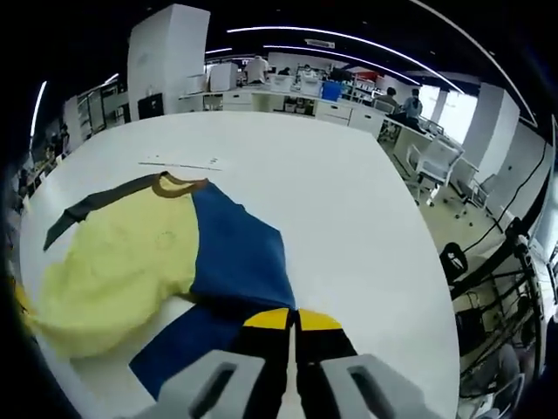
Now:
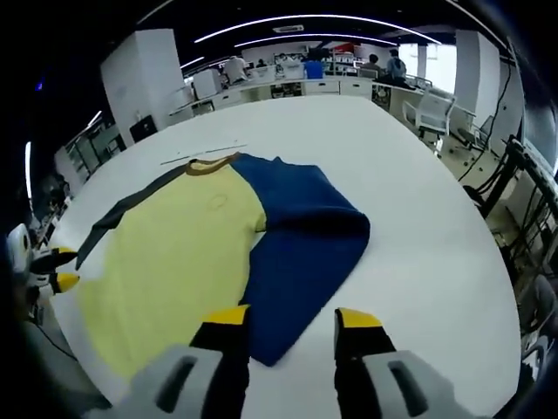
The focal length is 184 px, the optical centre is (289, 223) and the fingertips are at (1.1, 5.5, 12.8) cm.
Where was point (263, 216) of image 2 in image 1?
[192, 278]
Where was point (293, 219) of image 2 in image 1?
[215, 296]
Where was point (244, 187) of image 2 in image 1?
[193, 231]
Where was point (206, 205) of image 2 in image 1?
[153, 240]
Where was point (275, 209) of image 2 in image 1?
[207, 274]
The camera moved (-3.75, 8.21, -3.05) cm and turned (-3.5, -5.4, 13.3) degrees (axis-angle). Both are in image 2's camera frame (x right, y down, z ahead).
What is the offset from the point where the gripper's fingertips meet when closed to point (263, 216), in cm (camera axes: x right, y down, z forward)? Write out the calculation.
Match in image 1: (192, 278)
Lens distortion: too large to triangulate
Estimated depth ≈ 21.9 cm
Right of the camera = (x - centre x) * depth / focal length = (263 - 289) * 21.9 / 184 = -3.1 cm
Down from the camera = (y - centre y) * depth / focal length = (216 - 223) * 21.9 / 184 = -0.8 cm
Offset = (right, down, depth) - fingertips = (-3.1, -0.8, 21.9) - (1.1, 5.5, 12.8) = (-4.2, -6.3, 9.1) cm
Would the fingertips close on that exact spot? no
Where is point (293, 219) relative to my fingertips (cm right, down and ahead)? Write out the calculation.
Match in image 1: (215, 296)
Lens distortion: too large to triangulate
Estimated depth ≈ 20.9 cm
Right of the camera = (x - centre x) * depth / focal length = (293 - 289) * 20.9 / 184 = 0.5 cm
Down from the camera = (y - centre y) * depth / focal length = (219 - 223) * 20.9 / 184 = -0.5 cm
Offset = (right, down, depth) - fingertips = (0.5, -0.5, 20.9) - (1.1, 5.5, 12.8) = (-0.6, -6.0, 8.1) cm
Would the fingertips close on that exact spot? no
